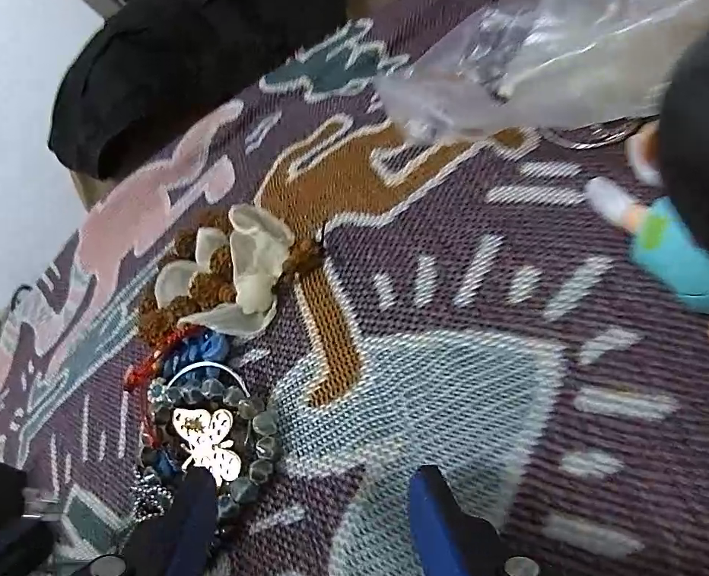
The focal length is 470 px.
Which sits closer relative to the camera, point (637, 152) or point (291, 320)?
point (637, 152)

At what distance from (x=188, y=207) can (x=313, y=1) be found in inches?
12.52

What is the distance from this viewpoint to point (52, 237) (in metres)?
1.57

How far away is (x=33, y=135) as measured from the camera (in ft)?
4.31

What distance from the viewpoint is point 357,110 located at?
0.29m

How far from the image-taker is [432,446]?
0.14 meters

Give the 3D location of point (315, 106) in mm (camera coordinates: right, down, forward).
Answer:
(-25, -130, 317)

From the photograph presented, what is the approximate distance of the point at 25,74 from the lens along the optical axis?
1177mm

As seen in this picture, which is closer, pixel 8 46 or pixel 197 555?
pixel 197 555

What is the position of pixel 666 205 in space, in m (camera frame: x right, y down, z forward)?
(0.095, -0.029, 0.119)

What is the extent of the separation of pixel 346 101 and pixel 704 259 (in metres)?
0.25

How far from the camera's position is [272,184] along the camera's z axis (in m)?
0.28

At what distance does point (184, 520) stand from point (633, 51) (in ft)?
0.56

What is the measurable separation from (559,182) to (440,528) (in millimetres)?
142

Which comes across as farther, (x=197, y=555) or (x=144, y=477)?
(x=144, y=477)

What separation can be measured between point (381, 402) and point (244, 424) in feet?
0.18

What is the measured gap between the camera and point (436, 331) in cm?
16.4

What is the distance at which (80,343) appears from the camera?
1.069 feet

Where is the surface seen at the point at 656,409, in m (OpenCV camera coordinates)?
(0.086, 0.030, 0.109)

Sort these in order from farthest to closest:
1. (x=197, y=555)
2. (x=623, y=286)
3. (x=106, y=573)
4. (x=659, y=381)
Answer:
(x=623, y=286), (x=659, y=381), (x=197, y=555), (x=106, y=573)

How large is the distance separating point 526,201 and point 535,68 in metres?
0.06

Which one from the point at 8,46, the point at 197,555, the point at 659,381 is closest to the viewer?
the point at 197,555

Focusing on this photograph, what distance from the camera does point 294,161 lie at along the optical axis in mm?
288
